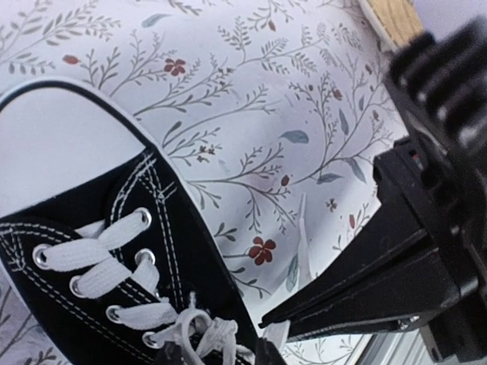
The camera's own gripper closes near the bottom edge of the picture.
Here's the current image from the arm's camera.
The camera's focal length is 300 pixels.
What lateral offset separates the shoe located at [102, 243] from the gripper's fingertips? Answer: 42 mm to the left
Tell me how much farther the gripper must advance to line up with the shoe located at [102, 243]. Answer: approximately 21 mm
